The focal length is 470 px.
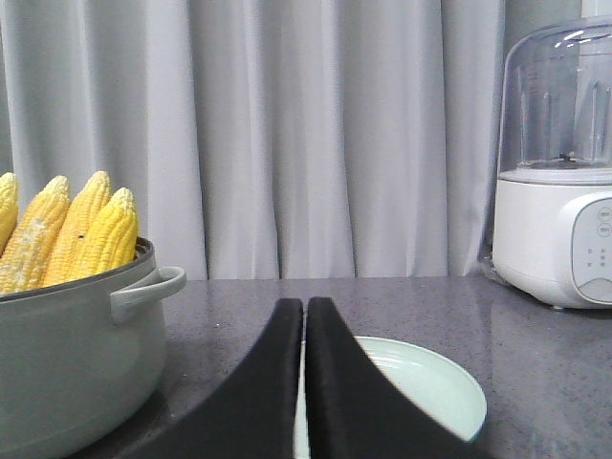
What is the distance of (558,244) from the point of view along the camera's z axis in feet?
1.923

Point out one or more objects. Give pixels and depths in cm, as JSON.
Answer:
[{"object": "green plate", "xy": [421, 388], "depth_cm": 41.0}, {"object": "white blender", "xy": [560, 163], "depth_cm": 66.6}, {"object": "corn", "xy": [66, 229], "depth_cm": 45.6}]

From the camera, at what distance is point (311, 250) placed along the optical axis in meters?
0.811

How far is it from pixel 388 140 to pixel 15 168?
61.5 cm

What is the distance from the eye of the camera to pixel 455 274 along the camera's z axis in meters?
0.801

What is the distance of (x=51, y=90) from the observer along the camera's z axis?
0.785m

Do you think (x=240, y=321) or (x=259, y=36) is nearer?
(x=240, y=321)

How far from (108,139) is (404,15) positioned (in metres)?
0.511

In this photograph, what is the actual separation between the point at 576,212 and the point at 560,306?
0.437ft

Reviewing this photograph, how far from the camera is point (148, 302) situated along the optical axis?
35.6 centimetres

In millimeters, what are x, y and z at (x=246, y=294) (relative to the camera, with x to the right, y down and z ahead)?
(-92, 122, 737)

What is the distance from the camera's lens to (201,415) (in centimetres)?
6.8

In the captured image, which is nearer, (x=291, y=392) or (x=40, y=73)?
(x=291, y=392)

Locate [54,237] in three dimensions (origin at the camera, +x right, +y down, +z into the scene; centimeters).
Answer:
(-24.2, 2.2, 46.4)

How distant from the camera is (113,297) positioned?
0.346 meters

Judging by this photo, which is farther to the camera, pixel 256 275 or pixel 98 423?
pixel 256 275

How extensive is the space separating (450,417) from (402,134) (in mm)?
505

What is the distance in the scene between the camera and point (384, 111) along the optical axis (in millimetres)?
780
